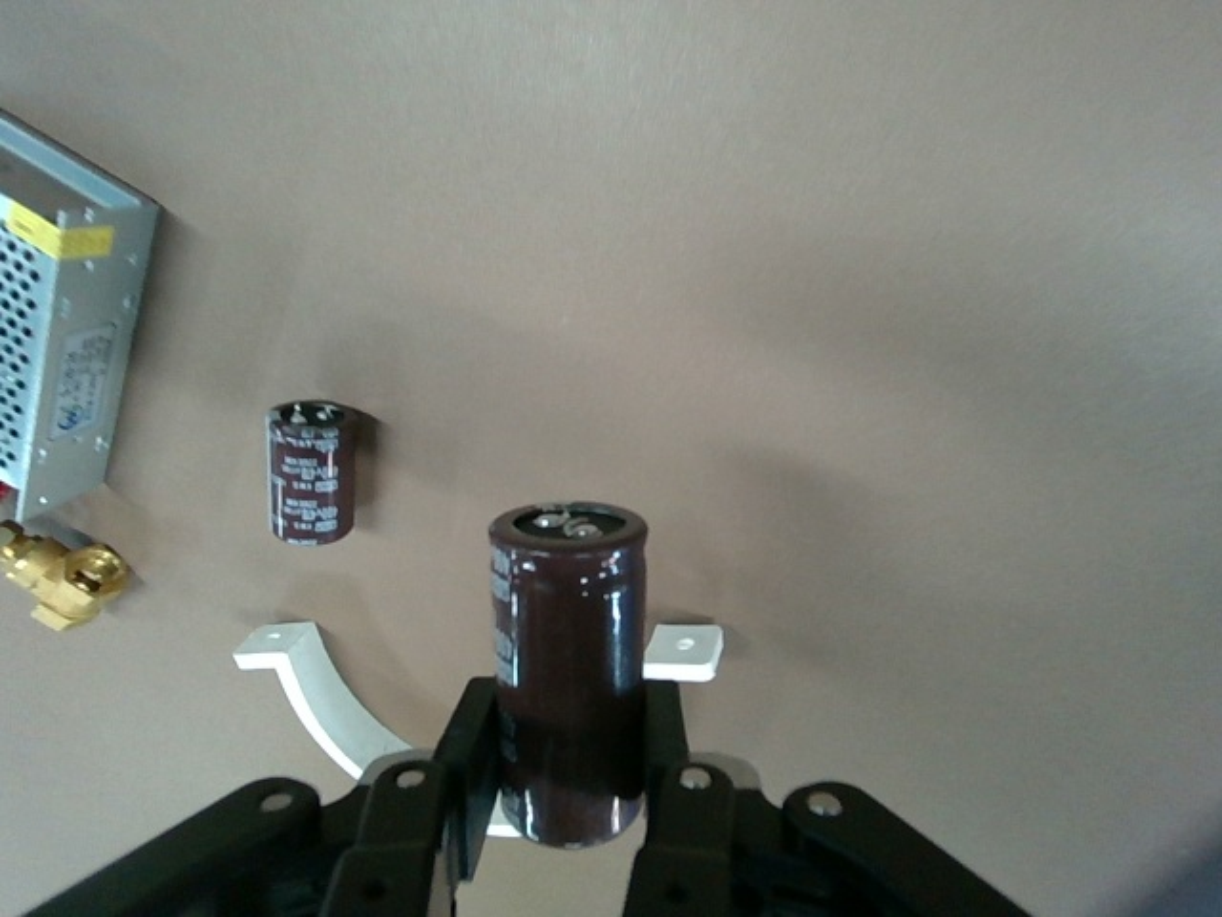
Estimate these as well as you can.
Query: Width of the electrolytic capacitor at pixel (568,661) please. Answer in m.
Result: about 0.028 meters
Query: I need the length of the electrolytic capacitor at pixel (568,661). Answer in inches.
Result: about 2.6 inches
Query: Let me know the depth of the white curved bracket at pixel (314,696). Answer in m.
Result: about 0.308 meters
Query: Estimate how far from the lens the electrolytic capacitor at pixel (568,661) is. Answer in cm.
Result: about 13.4 centimeters
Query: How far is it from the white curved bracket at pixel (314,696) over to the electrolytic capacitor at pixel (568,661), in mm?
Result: about 218 millimeters
